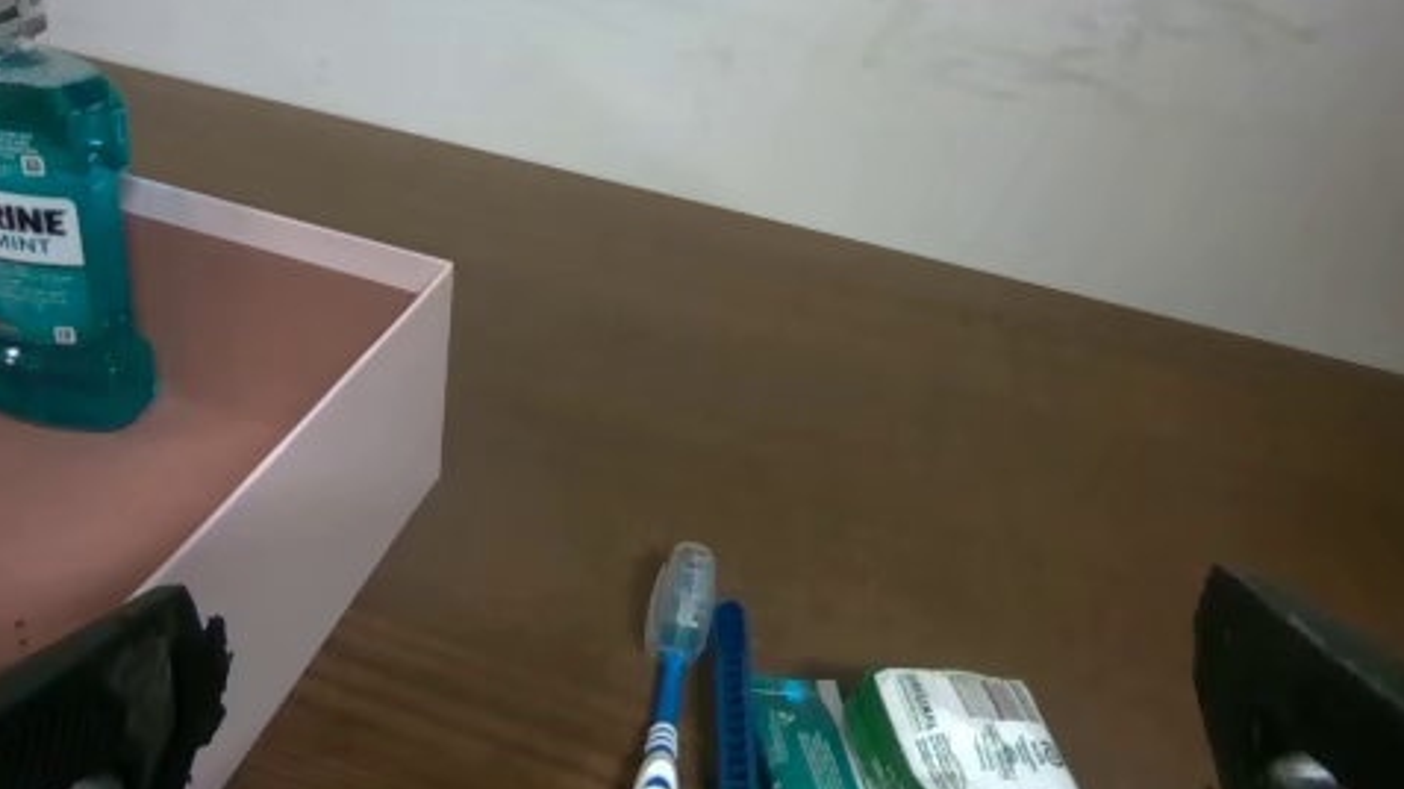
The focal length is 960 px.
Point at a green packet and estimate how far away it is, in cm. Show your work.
Location: (807, 766)
Edge pixels: (764, 759), (844, 739)
Apparent size = √((844 - 764)² + (759 - 739)²) = 82 px
Actual size ≈ 2.4 cm
Distance = focal length · actual size / apparent size = 960 · 2.4 / 82 = 28.1 cm
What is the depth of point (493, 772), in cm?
26.5
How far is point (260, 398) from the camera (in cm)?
36.2
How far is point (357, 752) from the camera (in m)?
0.263
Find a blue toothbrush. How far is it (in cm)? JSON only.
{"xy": [684, 584], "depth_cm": 31.1}
